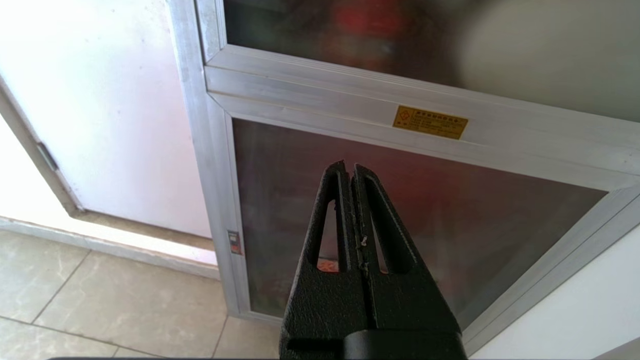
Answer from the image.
Input: The small yellow label located at (429,122) or pixel (246,290), which one's closer?
Output: small yellow label located at (429,122)
Input: How far do you reckon pixel (114,51) is from the small yellow label located at (429,122)? Answer in meters. Just the number.
Output: 0.648
Input: Quick sanity check: pixel (102,149) more than 0.5 m out from the camera? (yes/no)
Output: Yes.
